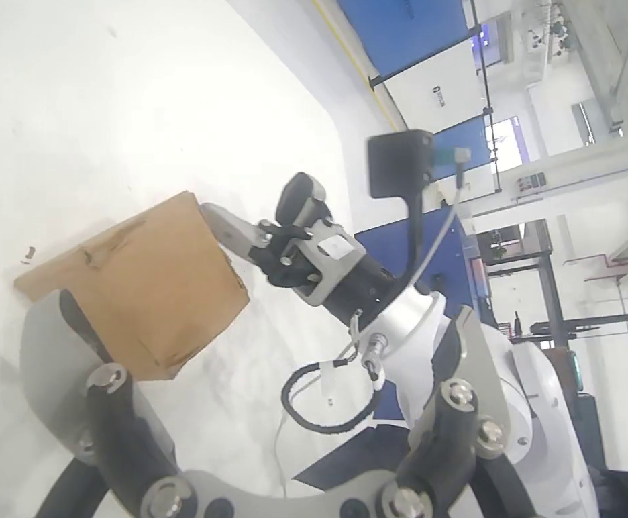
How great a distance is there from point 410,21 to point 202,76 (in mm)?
3714

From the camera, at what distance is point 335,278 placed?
0.238m

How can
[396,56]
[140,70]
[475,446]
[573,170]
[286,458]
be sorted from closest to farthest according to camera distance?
1. [475,446]
2. [140,70]
3. [286,458]
4. [396,56]
5. [573,170]

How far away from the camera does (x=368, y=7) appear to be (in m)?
3.122

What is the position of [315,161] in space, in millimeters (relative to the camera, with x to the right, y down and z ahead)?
(2, -169, 578)

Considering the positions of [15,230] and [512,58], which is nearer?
[15,230]

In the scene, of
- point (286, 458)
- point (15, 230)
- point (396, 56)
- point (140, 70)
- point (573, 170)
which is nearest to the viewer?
point (15, 230)

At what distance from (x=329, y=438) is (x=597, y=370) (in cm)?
603.0

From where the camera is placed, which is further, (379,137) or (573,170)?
(573,170)

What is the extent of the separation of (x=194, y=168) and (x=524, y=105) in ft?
23.202

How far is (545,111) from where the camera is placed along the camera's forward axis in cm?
566.1

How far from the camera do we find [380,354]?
22.1cm

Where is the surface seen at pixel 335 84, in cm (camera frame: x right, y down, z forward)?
(18.5, -154.8, 301.6)

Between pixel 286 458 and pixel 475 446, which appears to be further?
pixel 286 458

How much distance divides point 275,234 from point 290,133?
335mm

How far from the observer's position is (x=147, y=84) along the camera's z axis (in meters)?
0.289

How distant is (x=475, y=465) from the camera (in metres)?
0.071

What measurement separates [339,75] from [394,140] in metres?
3.422

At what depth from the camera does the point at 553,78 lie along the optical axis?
5581 mm

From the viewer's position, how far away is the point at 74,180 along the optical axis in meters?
0.212

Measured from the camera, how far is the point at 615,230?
5.793 m

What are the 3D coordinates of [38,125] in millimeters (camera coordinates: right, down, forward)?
(-180, -89, 200)

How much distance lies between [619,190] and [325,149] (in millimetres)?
6061
